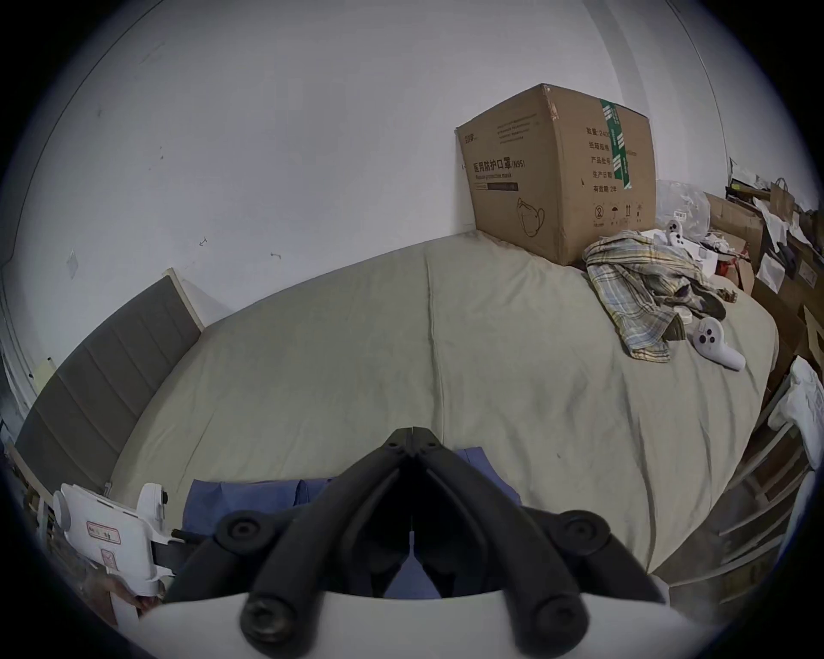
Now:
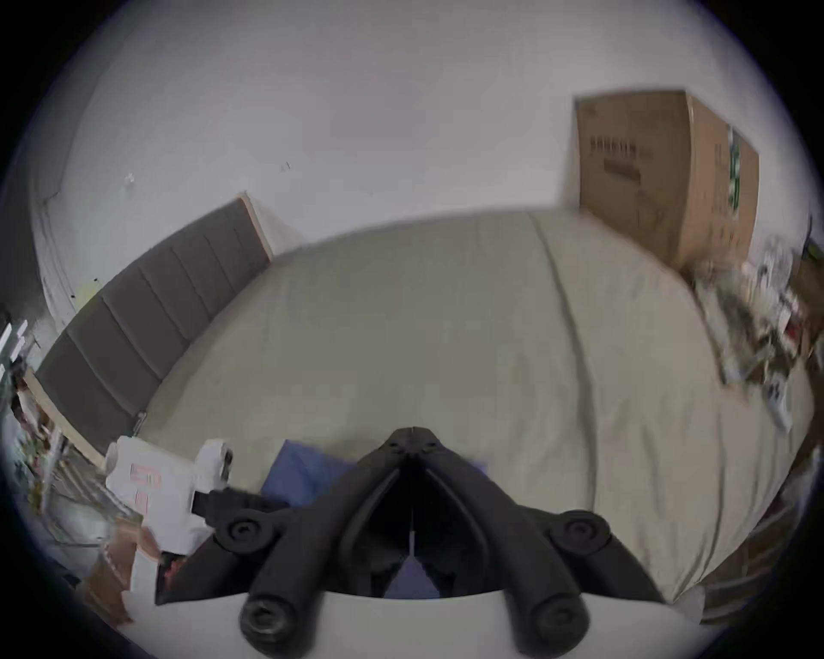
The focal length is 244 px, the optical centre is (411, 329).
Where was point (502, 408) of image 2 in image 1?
[358, 433]
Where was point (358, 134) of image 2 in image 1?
[261, 203]
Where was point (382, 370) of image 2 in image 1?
[271, 417]
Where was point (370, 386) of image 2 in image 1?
[263, 431]
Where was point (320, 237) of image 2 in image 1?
[242, 304]
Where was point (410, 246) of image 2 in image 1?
[311, 302]
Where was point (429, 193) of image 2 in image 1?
[330, 248]
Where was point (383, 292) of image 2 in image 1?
[282, 350]
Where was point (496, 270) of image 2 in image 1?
[377, 310]
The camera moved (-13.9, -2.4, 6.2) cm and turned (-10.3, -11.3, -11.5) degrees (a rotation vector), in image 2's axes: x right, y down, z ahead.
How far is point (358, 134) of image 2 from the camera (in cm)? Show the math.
Match in image 1: (261, 203)
Lens distortion: too large to triangulate
Depth by eye ≈ 74.6 cm
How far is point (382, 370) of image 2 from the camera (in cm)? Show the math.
Match in image 1: (271, 417)
Lens distortion: too large to triangulate
Depth by eye ≈ 35.9 cm
